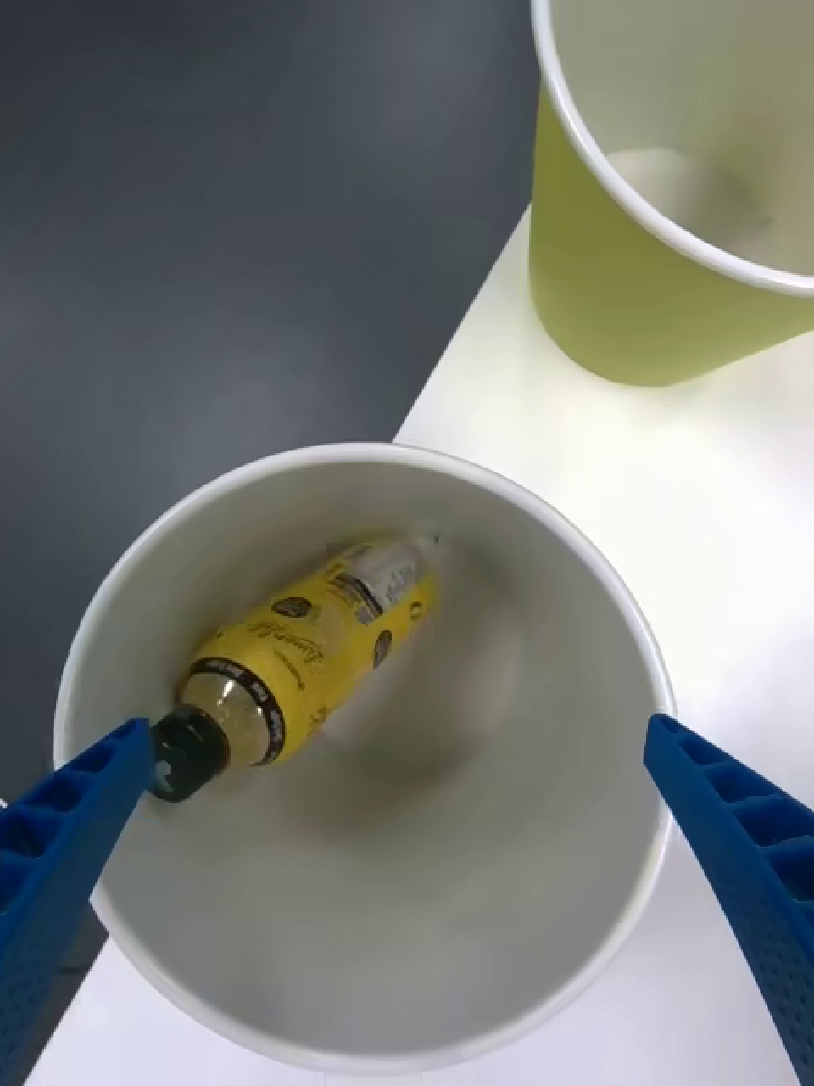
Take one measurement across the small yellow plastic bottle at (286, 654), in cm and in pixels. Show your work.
Actual span ≈ 6.0 cm
Edges: (255, 608), (328, 717)
Span in pixels = √((328 - 255)² + (717 - 608)²) = 131 px
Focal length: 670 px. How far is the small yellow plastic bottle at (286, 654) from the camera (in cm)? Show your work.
Distance from the camera = focal length · actual span / span in pixels = 670 · 6.0 / 131 = 30.7 cm
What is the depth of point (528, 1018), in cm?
21.3
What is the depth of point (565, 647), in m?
0.31
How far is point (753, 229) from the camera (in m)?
0.42
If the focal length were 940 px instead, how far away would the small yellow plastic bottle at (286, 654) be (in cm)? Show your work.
Distance from the camera = focal length · actual span / span in pixels = 940 · 6.0 / 131 = 43.1 cm
